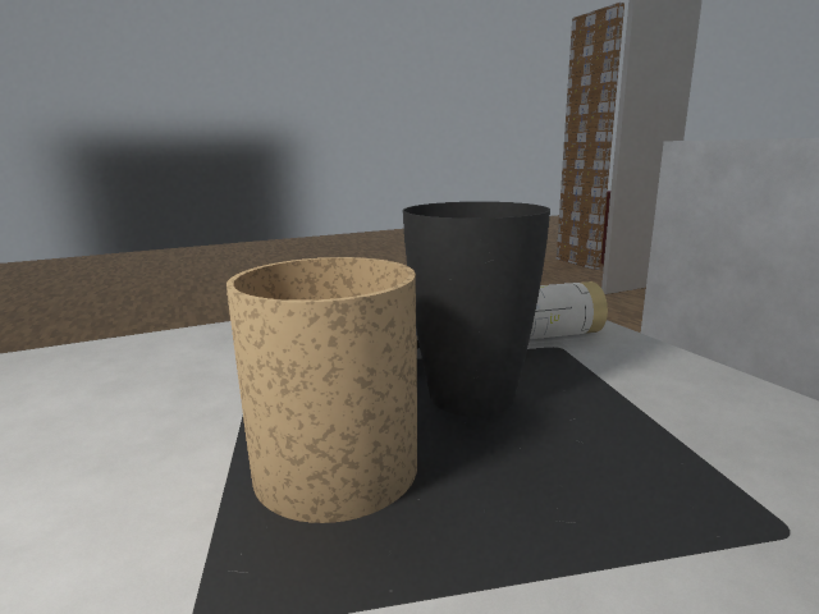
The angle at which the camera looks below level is 17 deg.
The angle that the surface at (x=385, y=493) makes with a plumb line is 1 deg.
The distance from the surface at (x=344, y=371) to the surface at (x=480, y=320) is 118 millimeters.
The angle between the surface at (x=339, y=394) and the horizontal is 90 deg.
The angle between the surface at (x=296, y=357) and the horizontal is 90 deg.
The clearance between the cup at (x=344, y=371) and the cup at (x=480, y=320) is 30 millimeters.
